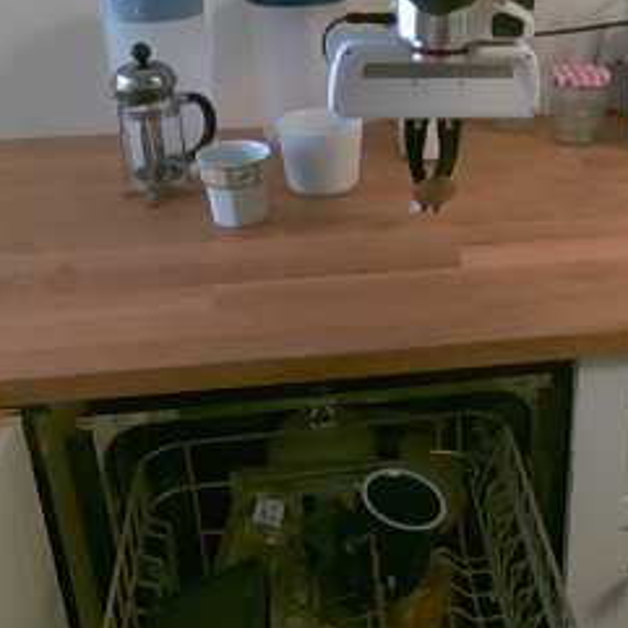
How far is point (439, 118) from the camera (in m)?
1.004
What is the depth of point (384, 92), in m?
0.974
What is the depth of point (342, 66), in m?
0.957
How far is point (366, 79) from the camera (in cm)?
96.7
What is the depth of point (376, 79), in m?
0.968
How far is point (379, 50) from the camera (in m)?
0.957
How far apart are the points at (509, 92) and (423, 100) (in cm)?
8.3
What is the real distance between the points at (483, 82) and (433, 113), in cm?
5.5
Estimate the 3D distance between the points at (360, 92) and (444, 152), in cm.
10.3
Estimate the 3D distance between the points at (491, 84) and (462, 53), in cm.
4.3
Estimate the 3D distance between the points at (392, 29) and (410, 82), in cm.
5.1
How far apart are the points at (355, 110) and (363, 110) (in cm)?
0.7
